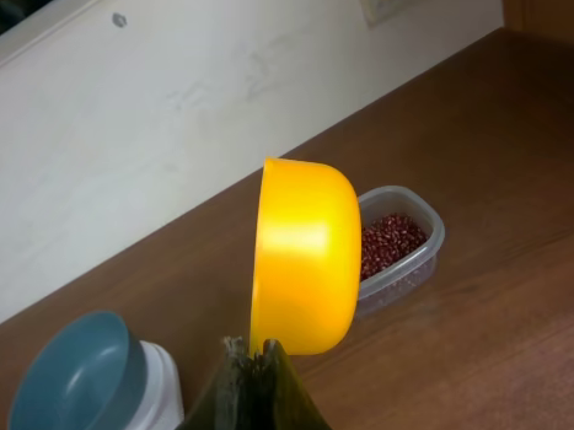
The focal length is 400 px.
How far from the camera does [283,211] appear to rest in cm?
10.4

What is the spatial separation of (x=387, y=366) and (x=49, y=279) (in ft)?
2.15

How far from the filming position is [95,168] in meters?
0.66

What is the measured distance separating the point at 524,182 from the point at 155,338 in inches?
20.92

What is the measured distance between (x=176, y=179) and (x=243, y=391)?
68.3 centimetres

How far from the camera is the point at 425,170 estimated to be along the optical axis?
58.5 cm

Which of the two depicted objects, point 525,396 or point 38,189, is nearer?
point 525,396

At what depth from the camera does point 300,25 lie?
2.095 feet

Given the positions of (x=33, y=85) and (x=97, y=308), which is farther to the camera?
(x=97, y=308)

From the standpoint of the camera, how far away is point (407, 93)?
73.3 centimetres

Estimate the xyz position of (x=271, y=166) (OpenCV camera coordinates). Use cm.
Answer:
(-0.5, -1.4, 11.7)

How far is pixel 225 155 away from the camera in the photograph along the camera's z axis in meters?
0.72

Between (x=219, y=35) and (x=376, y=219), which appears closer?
(x=376, y=219)

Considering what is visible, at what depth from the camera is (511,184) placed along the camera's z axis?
508 mm

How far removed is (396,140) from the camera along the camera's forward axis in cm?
65.6

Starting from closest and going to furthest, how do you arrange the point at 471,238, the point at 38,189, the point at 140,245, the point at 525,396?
the point at 525,396 < the point at 471,238 < the point at 38,189 < the point at 140,245

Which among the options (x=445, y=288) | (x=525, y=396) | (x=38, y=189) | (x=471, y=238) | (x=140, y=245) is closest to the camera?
(x=525, y=396)

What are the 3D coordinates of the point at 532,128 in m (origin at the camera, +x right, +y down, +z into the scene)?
(0.331, -0.117, 0.558)

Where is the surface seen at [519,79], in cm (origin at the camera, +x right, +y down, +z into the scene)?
(35.9, -21.1, 63.8)

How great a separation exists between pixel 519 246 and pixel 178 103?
0.52 m

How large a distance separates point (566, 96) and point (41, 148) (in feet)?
2.56

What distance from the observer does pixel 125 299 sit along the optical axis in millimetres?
656

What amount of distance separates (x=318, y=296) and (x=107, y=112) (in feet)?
2.03
